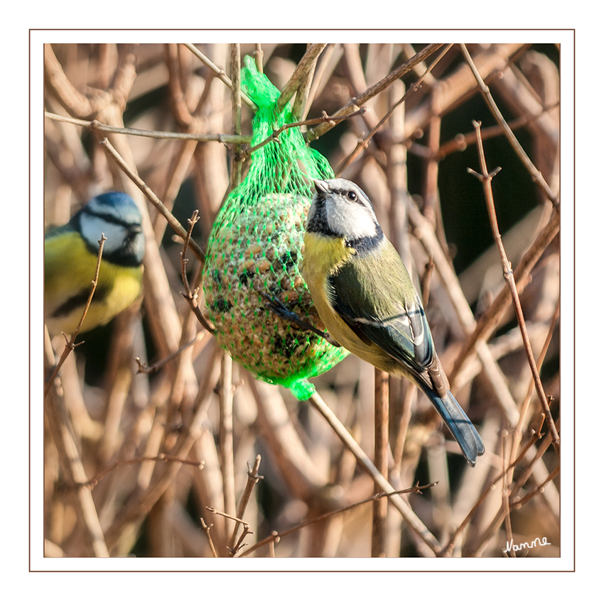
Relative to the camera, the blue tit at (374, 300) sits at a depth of 343 millimeters.
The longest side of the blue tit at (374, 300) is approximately 116 millimeters.
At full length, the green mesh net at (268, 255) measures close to 119 millimeters.
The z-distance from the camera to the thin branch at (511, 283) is 331 millimeters.
